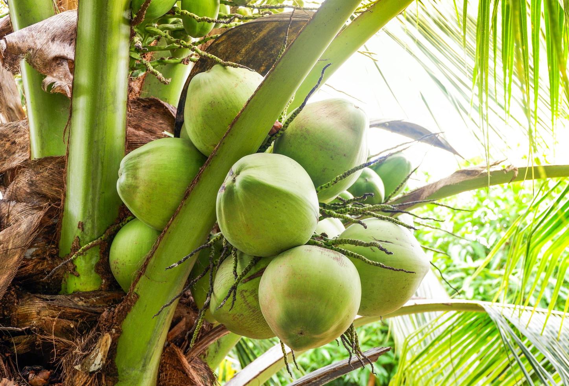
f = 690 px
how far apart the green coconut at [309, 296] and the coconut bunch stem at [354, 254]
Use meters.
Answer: approximately 0.135 meters
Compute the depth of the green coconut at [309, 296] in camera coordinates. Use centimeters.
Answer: approximately 122.1 centimeters
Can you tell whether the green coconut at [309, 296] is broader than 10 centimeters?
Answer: yes
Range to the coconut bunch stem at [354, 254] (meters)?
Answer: approximately 1.298 meters
